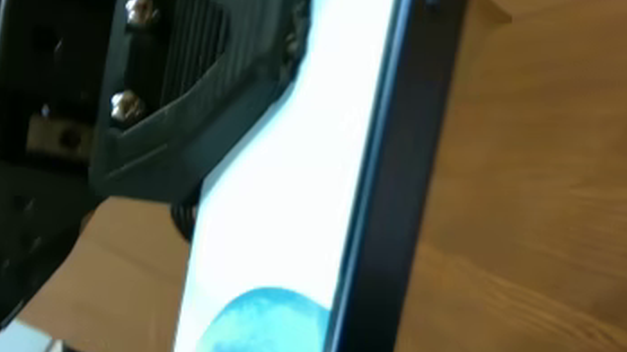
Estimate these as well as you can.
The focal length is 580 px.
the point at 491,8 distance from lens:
92.3 centimetres
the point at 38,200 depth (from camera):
21.1 centimetres
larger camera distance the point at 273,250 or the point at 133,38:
The point at 133,38
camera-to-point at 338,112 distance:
6.9 centimetres
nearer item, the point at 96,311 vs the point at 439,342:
The point at 439,342
